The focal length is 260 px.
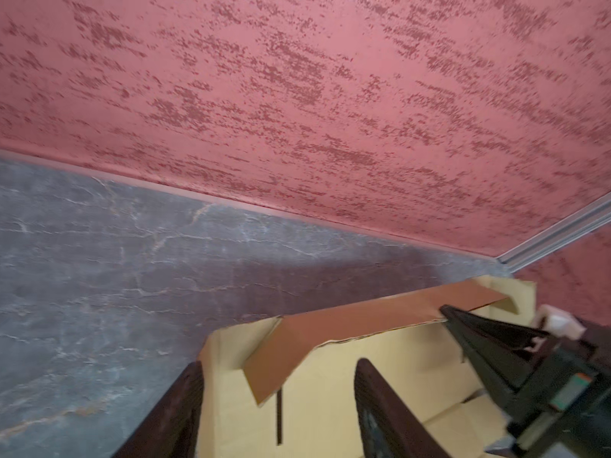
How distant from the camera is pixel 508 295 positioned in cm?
34.6

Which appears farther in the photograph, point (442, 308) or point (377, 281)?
point (377, 281)

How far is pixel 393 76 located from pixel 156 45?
26.1 cm

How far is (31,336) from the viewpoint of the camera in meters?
0.211

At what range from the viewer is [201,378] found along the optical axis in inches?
3.50

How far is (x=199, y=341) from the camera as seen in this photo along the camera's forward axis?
10.74 inches

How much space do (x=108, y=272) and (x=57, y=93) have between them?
205mm

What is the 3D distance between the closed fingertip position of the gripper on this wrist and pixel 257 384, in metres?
0.095

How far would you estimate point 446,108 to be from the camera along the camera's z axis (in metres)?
0.351

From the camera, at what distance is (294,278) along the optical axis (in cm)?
37.5

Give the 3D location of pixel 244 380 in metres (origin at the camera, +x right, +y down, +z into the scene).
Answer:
(-0.046, 0.106, 0.190)

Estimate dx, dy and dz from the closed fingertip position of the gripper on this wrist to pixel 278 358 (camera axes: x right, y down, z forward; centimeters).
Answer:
(-0.9, 3.3, 7.9)

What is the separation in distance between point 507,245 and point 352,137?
513 millimetres

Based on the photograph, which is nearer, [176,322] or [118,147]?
[176,322]

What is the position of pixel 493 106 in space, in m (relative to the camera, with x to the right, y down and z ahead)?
(0.240, -0.148, 0.360)

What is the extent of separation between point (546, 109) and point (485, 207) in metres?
0.189

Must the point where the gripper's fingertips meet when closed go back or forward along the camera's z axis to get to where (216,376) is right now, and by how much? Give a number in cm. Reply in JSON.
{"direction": "forward", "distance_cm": 8.6}

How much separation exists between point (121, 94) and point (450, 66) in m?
0.381

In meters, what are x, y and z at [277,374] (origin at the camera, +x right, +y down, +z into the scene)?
(-0.019, 0.089, 0.167)

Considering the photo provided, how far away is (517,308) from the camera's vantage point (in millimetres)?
346

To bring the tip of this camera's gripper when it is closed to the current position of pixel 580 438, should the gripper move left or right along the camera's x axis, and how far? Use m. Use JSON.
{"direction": "right", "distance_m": 0.187}

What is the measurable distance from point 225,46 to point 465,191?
1.442 ft

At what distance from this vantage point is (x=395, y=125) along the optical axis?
360 millimetres

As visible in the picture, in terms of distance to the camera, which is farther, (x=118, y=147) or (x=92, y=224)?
(x=118, y=147)

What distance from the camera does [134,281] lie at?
0.276 metres

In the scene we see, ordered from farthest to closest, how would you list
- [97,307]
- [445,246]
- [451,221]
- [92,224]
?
1. [445,246]
2. [451,221]
3. [92,224]
4. [97,307]

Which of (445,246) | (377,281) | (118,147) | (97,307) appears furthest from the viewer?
(445,246)
